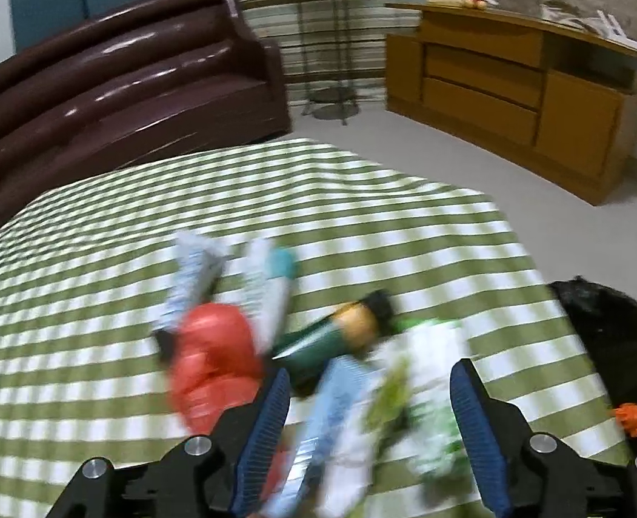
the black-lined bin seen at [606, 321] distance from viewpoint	0.31 meters
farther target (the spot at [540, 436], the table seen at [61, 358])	The table seen at [61, 358]
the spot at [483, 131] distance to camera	1.51 meters
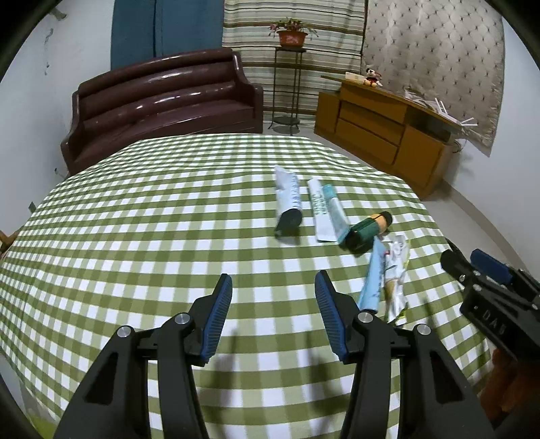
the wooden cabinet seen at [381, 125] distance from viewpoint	1.31 meters
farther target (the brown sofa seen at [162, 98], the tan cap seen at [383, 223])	The brown sofa
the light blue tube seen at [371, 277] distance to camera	0.16 meters
